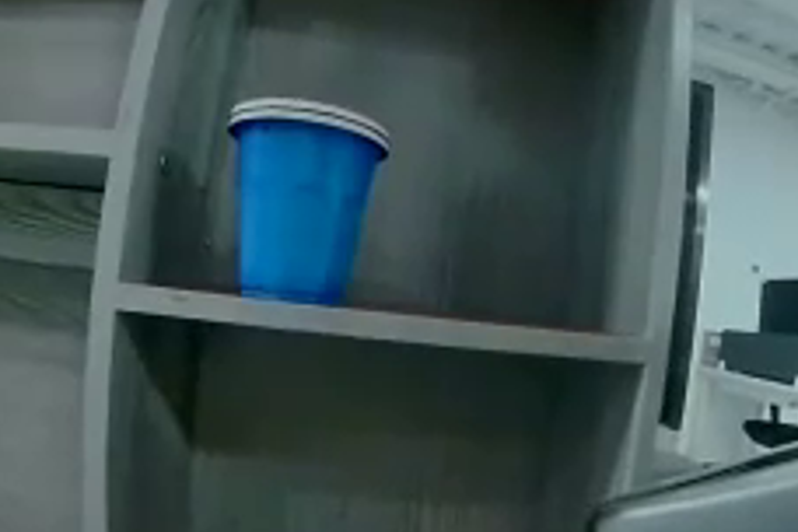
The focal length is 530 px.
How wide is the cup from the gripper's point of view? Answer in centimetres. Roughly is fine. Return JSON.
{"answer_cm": 6}

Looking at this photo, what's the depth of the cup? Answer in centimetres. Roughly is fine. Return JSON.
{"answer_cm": 22}

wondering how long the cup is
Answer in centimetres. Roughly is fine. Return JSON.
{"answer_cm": 8}

